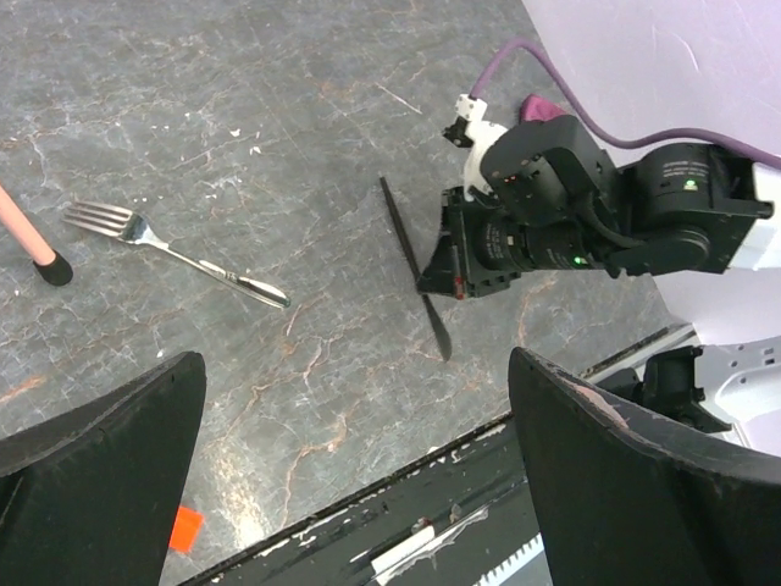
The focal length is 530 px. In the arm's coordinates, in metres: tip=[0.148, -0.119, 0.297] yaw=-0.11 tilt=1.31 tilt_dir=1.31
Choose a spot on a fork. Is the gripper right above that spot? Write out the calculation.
Fork: pixel (117, 222)
Going straight down, the gripper lands at: (164, 454)
Gap right in the image: about -0.060 m
Gap up in the image: about 0.169 m
Image right, in the arm's axes = (cos(yaw), sin(yaw)) = (cos(-0.11), sin(-0.11)) = (0.994, -0.110)
Image up, in the arm's axes = (-sin(yaw), cos(yaw)) = (0.110, 0.994)
Move = gap right * image right + gap up * image up = -0.060 * (0.994, -0.110) + 0.169 * (0.110, 0.994) = (-0.041, 0.175) m
New position = tip + move = (0.148, -0.119) + (-0.041, 0.175) = (0.107, 0.056) m
Length of the move = sqrt((-0.041)^2 + 0.175^2) = 0.180 m
Lined up (within 0.02 m)? 0.180 >= 0.02, so no
